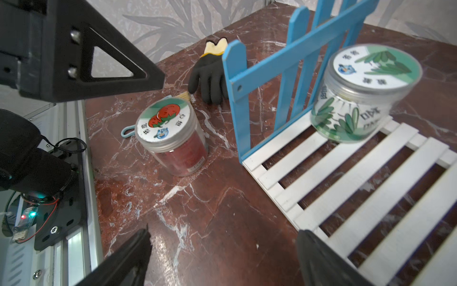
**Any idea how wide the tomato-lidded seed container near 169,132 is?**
7.4 centimeters

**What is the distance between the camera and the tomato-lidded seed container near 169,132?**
20.2 centimeters

